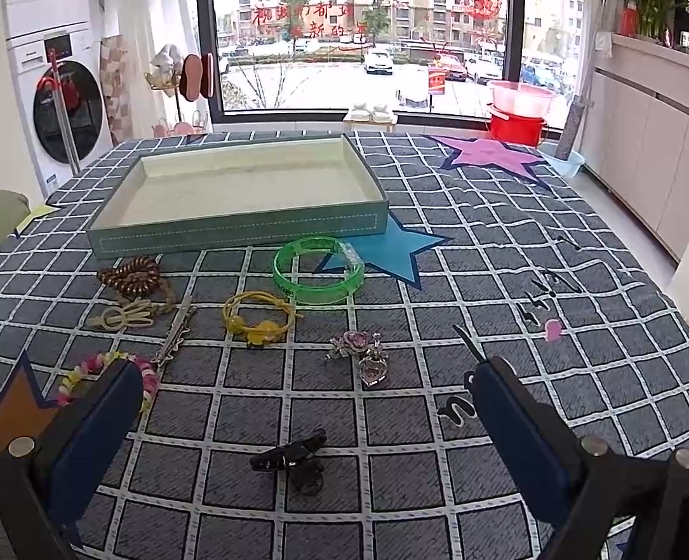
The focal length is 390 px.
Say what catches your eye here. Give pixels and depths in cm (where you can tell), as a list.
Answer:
- teal tray [239,231]: 33.7 cm
- pink brooch [360,347]: 25.3 cm
- yellow hair tie [256,316]
- green bangle [317,270]

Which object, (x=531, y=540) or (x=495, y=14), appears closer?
(x=531, y=540)

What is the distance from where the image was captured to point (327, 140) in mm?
505

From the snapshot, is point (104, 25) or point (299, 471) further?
point (104, 25)

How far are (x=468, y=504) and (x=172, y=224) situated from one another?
310mm

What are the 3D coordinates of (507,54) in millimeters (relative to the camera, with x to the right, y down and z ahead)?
(958, -1238, 1798)

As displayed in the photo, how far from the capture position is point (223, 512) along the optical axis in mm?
165

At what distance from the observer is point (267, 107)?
2.115 metres

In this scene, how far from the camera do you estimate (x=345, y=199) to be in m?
0.422

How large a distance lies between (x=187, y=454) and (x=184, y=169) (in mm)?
402

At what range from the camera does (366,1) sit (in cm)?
171.5

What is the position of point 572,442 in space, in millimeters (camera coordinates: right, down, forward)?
(50, 36, 69)

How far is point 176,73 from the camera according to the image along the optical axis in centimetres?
163.9

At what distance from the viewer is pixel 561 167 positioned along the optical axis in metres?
1.841

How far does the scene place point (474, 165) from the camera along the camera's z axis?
1.712 ft

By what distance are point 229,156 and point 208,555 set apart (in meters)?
0.462

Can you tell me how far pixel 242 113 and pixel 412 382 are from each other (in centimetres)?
222.4

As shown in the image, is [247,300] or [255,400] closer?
[255,400]
